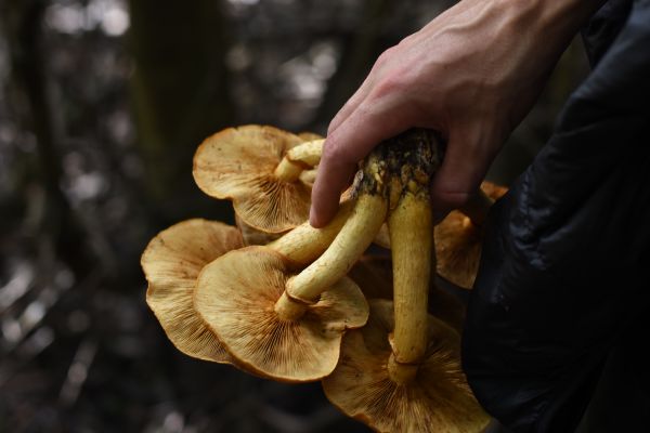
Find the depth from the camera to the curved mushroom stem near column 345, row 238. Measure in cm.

About 45.0 centimetres from the camera.

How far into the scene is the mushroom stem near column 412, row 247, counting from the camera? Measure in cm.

About 44.8 centimetres from the camera.

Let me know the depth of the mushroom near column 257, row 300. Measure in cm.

Around 46.2 centimetres.

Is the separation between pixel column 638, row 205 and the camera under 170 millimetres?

No.

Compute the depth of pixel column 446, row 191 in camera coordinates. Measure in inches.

18.0 inches from the camera.

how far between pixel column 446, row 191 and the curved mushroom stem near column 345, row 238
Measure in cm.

That's roughly 5.4 centimetres.

